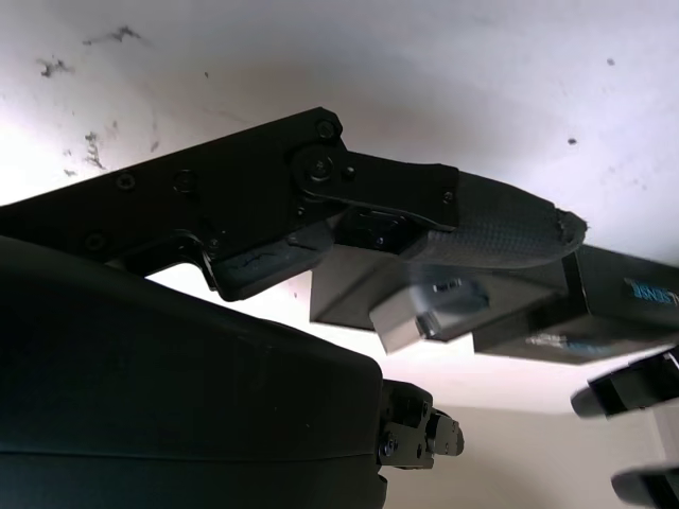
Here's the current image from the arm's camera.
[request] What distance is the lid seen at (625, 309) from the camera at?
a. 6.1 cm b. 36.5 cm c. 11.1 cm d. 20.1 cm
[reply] d
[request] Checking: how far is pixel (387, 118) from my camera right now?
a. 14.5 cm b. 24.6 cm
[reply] a
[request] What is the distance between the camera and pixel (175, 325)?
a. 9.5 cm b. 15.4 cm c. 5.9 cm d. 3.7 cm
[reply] c
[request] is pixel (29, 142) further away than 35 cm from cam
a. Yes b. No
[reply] b
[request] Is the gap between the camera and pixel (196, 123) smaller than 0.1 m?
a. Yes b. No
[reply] b
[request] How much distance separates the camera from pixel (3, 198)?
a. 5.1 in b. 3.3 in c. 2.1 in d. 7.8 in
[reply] d
